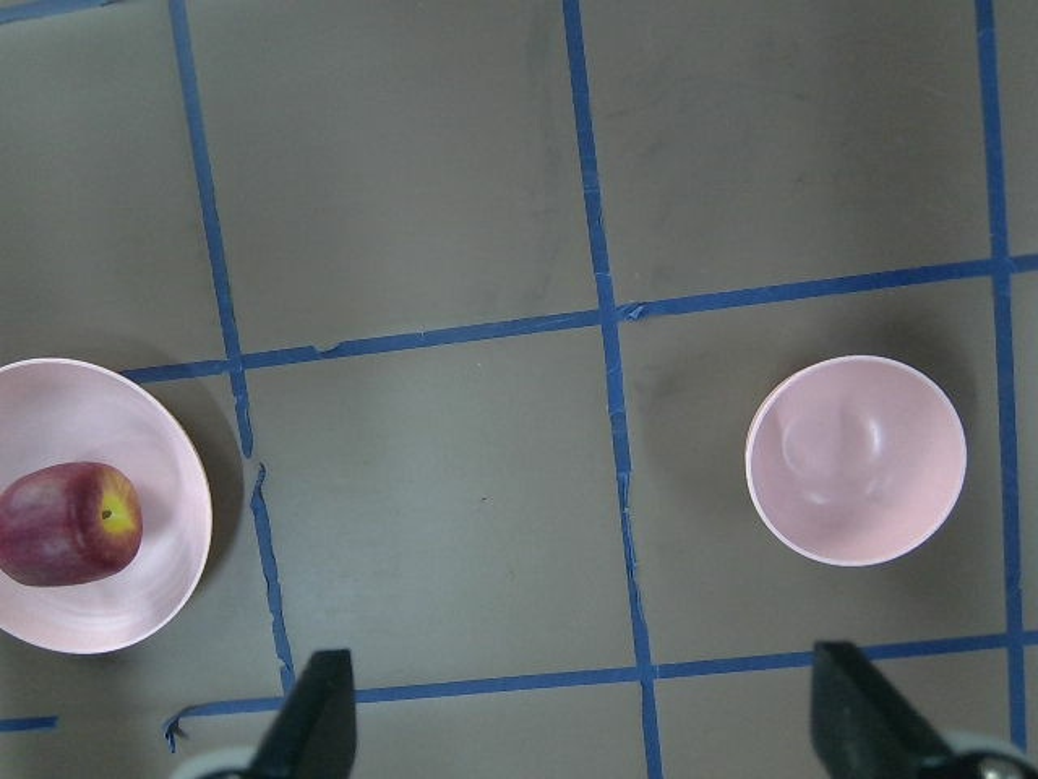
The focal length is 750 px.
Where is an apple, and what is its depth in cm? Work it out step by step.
Location: (70, 523)
Endpoints: (71, 463), (71, 585)
Size in pixels = 585 - 463 = 122 px
True size ≈ 7.2 cm
Depth = focal length · true size / size in pixels = 750 · 7.2 / 122 = 44.3 cm
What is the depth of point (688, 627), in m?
0.491
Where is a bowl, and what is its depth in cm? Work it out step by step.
Location: (855, 460)
Endpoints: (856, 356), (856, 567)
Size in pixels = 567 - 356 = 211 px
True size ≈ 11.9 cm
Depth = focal length · true size / size in pixels = 750 · 11.9 / 211 = 42.3 cm
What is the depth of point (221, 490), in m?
0.500
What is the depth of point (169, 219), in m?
0.479
